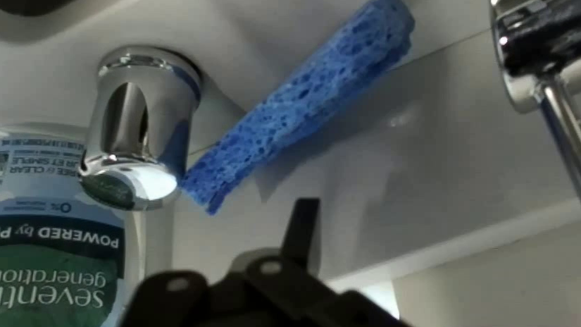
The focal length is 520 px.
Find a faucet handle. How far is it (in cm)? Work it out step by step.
Position in the image: (148, 86)
Edge pixels: (123, 209), (156, 49)
Apparent span = √((156 - 123)² + (209 - 49)²) = 163 px
True span ≈ 7.2 cm
Depth = focal length · true span / apparent span = 520 · 7.2 / 163 = 23.0 cm
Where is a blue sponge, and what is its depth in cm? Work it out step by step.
Position in the image: (367, 46)
Edge pixels: (282, 83), (321, 125)
Apparent span = √((321 - 282)² + (125 - 83)²) = 57 px
True span ≈ 2.0 cm
Depth = focal length · true span / apparent span = 520 · 2.0 / 57 = 18.2 cm
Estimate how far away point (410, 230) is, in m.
0.23
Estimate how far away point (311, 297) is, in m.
0.10
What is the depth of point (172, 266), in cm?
26.6
